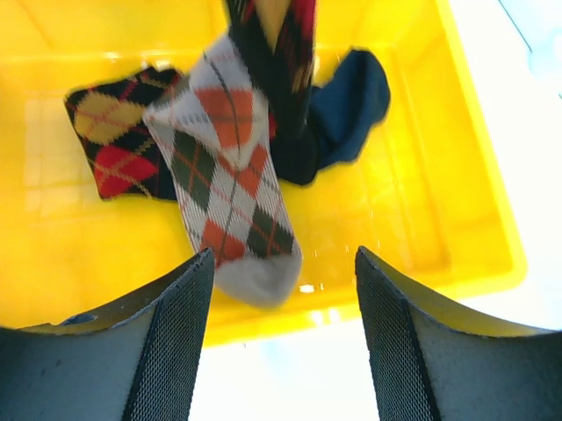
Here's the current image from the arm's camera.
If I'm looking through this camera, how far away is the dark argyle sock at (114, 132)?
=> 22.5 centimetres
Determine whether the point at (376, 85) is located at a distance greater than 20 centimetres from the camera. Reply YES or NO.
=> YES
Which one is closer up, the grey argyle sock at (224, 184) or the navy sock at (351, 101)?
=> the grey argyle sock
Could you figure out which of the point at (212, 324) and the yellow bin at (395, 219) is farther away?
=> the yellow bin at (395, 219)
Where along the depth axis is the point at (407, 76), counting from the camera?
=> 31.2 centimetres
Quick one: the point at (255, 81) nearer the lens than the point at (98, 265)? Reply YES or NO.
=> YES
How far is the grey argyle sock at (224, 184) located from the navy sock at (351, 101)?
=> 12.8 centimetres
